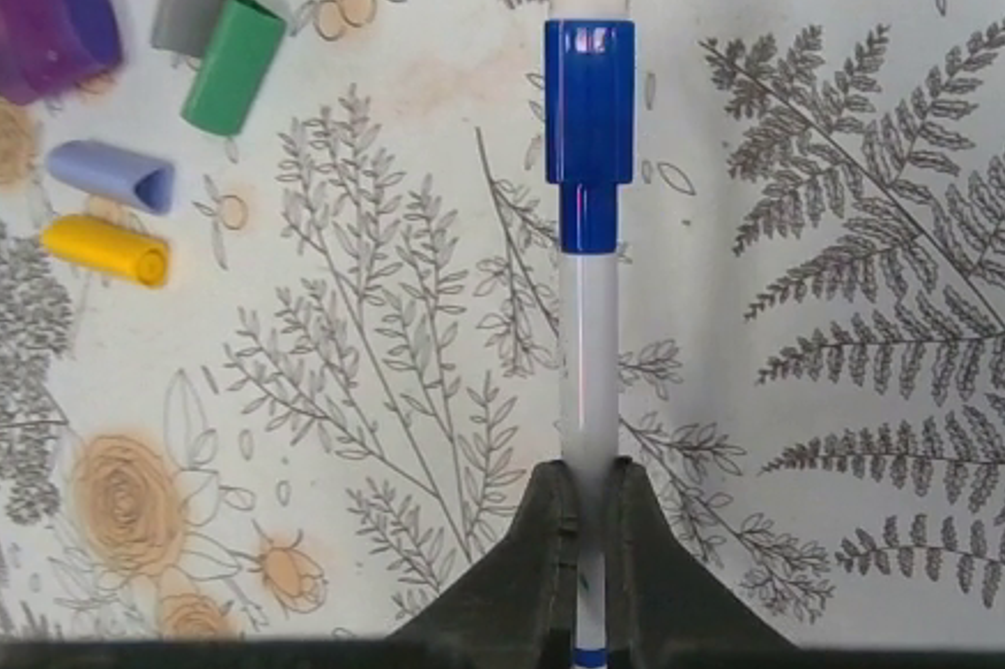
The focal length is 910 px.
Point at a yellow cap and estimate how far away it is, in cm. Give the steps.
Pixel: (86, 242)
Edge pixels: (46, 228), (166, 267)
Size in pixels = sqrt((166 - 46)^2 + (267 - 228)^2) = 126 px
Real size ≈ 3.2 cm
Depth = focal length * real size / size in pixels = 910 * 3.2 / 126 = 23.1 cm
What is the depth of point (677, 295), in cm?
18.1
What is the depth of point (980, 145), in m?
0.158
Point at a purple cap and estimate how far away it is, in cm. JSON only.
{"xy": [44, 35], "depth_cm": 21.2}
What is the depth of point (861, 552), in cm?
17.5
